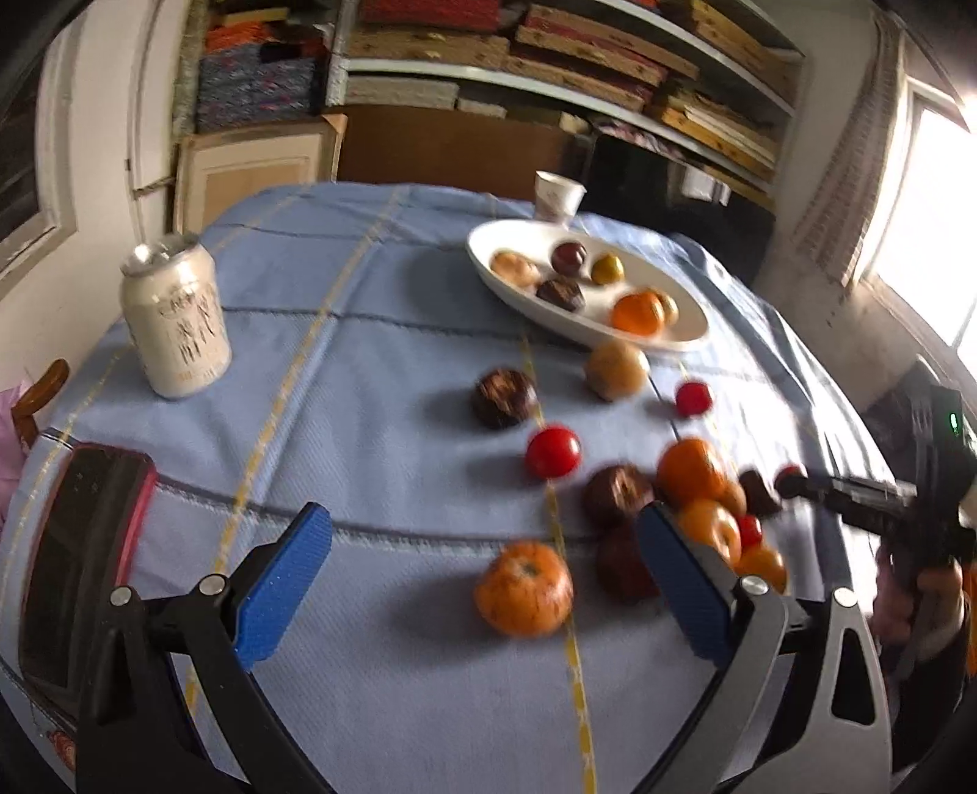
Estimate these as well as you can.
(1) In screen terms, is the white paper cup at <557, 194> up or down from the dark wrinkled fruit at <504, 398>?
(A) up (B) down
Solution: (A)
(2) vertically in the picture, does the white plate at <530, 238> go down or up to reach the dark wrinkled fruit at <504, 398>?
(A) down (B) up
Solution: (A)
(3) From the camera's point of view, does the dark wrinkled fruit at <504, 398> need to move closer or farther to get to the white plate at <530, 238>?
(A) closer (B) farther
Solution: (B)
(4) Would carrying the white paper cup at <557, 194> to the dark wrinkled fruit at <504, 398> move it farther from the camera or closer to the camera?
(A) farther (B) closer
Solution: (B)
